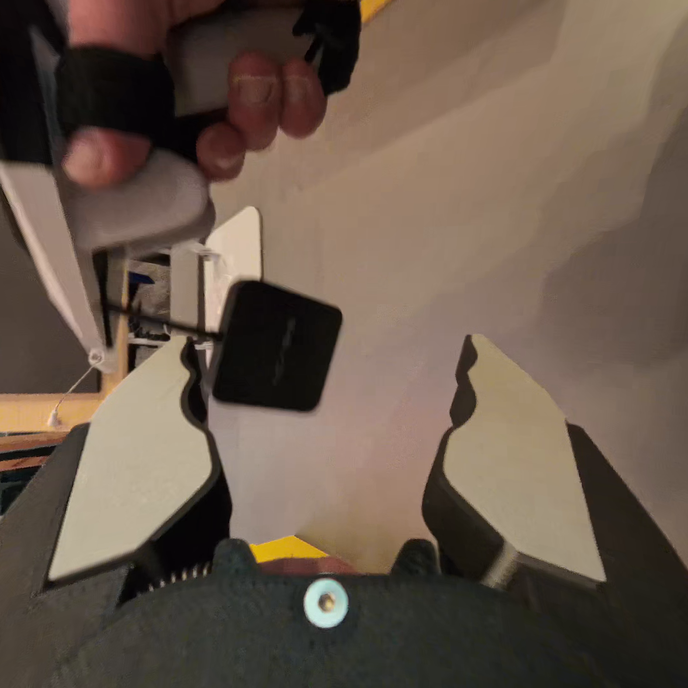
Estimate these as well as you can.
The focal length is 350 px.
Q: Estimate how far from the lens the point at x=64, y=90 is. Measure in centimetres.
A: 10.4 cm
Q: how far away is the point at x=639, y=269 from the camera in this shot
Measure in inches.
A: 7.7 in
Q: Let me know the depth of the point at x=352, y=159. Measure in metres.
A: 0.349 m
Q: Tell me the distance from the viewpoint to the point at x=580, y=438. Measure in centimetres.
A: 8.1 cm
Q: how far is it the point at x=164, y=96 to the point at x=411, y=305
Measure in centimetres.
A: 21.7 cm
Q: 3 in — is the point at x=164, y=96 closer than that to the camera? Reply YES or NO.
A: NO
